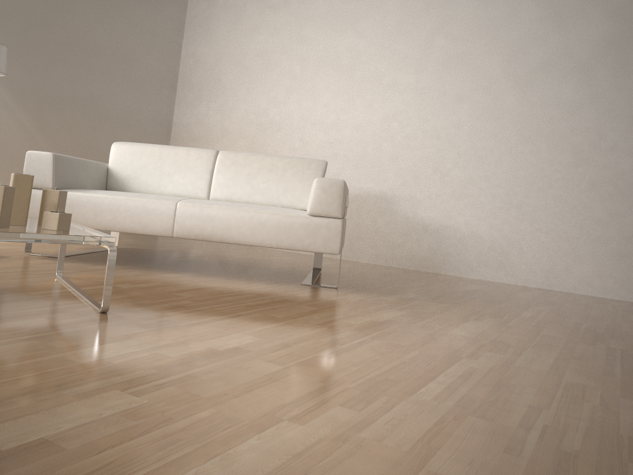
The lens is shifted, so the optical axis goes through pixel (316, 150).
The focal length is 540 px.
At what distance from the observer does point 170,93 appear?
5881 millimetres

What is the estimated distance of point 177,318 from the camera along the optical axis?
6.01 feet

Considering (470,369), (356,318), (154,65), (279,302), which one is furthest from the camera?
(154,65)

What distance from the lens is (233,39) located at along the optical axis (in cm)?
565

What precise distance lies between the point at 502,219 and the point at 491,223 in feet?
0.30

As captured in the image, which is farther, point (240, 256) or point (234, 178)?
point (240, 256)

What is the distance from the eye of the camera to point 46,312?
1.74 meters

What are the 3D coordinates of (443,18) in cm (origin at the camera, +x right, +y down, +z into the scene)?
(107, -111, 456)

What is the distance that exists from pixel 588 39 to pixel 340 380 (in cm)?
356

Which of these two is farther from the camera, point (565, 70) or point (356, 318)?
point (565, 70)

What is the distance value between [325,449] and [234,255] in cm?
330

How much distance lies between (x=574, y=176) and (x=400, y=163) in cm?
133

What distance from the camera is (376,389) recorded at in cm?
128

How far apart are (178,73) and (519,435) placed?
5.44 m

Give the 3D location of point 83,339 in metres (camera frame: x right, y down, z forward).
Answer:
(-0.63, 0.51, 1.46)

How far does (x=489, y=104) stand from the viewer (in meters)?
4.27

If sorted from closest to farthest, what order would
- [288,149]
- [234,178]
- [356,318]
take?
[356,318]
[234,178]
[288,149]

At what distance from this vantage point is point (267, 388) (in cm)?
122

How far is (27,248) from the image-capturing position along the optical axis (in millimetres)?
3074

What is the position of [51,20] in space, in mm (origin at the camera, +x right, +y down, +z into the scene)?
(-2271, -1115, 4640)

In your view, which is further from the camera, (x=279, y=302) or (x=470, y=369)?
(x=279, y=302)

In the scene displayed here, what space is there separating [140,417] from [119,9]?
16.1 feet

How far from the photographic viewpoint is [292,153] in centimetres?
510
